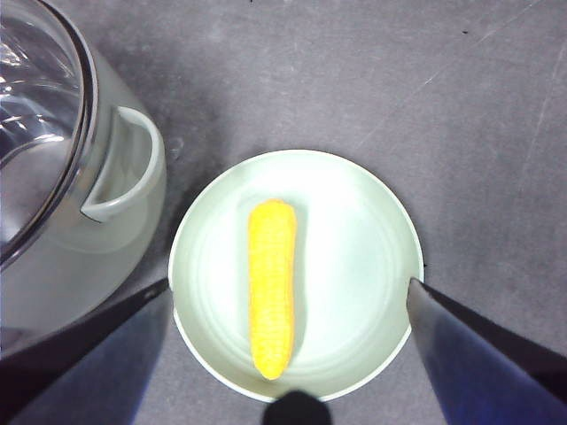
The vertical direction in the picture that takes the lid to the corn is down.
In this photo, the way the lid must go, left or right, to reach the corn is right.
